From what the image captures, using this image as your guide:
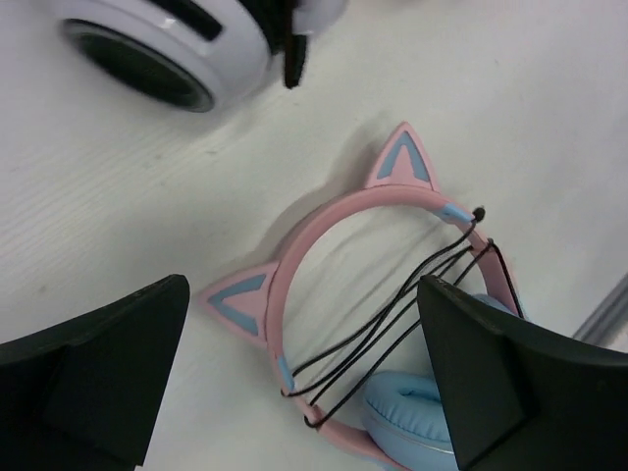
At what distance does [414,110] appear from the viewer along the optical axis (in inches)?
11.03

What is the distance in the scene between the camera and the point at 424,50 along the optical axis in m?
0.278

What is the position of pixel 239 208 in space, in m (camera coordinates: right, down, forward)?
(-0.048, -0.020, 0.241)

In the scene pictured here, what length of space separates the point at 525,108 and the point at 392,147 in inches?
5.87

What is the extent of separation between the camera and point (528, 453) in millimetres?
77

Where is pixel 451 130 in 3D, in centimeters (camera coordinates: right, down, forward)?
(10.4, -8.5, 29.4)

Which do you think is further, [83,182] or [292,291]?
[292,291]

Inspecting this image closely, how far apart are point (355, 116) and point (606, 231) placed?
0.296 meters

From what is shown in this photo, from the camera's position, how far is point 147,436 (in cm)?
11.6

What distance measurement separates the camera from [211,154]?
0.231 metres

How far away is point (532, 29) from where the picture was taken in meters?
0.313

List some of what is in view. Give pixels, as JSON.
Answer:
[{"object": "loose cable", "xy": [388, 329]}]

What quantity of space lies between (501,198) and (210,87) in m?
0.264

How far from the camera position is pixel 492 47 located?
11.82 inches

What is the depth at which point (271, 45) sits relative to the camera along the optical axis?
5.88 inches

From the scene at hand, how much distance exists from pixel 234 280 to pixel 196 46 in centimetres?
13.1

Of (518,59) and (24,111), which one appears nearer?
(24,111)

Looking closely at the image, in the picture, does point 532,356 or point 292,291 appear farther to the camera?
point 292,291
